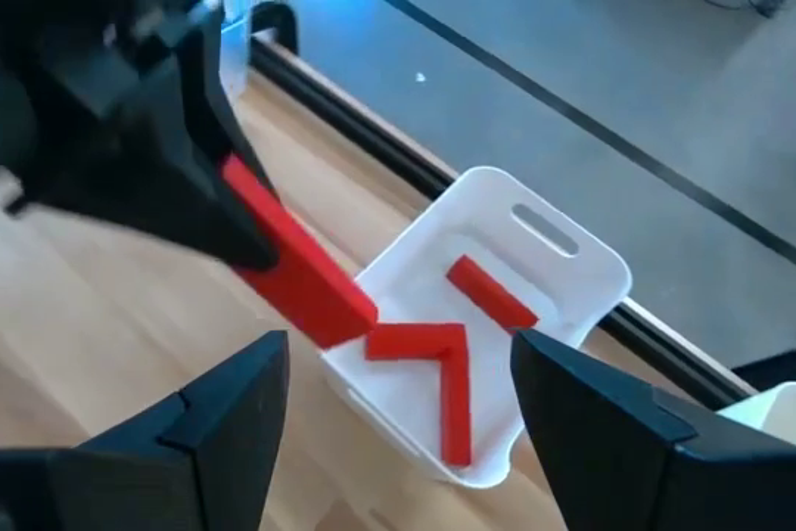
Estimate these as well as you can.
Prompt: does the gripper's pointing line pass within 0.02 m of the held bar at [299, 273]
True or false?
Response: false

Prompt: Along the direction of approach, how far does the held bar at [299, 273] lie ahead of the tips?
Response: 0.050 m

